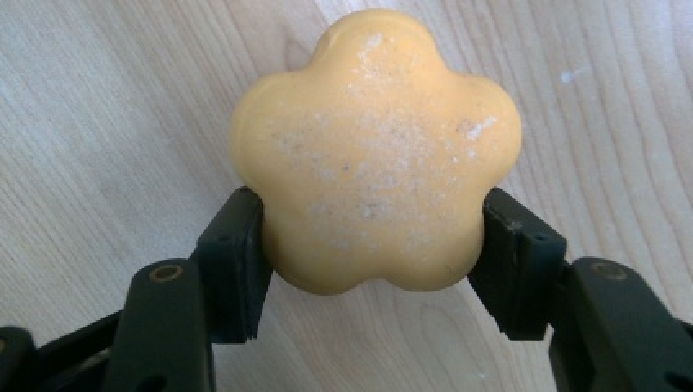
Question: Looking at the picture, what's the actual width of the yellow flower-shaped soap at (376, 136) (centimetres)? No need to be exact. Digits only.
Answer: 6

